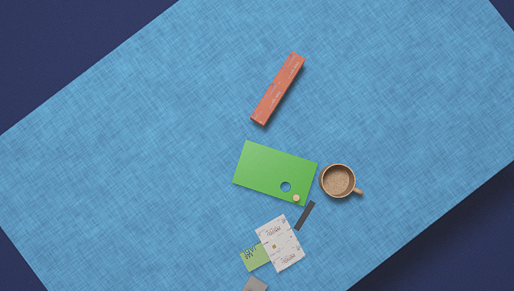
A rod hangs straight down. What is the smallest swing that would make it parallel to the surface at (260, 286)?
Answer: 90°
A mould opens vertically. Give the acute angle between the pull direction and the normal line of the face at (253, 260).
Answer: 0°
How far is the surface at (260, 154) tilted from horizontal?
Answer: 0°
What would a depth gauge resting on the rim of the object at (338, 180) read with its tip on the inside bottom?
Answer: 2.5 in
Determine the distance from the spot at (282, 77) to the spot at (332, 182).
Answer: 10.5 in
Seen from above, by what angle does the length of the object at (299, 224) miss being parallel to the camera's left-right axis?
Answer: 58°
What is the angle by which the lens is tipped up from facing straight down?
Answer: 2°
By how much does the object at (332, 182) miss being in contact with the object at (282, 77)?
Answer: 6.5 in
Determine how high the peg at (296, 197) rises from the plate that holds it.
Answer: 1.0 in
